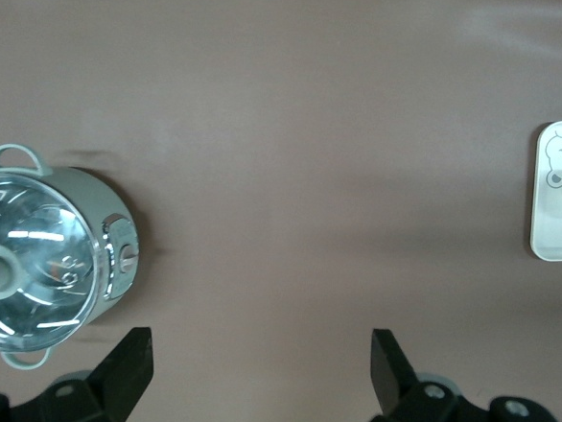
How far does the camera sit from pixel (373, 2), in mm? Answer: 555 millimetres
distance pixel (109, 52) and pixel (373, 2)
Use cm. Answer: 41.2 centimetres
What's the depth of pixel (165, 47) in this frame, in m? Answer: 0.572 metres
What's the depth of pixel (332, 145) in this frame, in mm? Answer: 585 millimetres
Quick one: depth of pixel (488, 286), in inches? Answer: 23.9 inches
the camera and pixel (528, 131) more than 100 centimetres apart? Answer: Nope
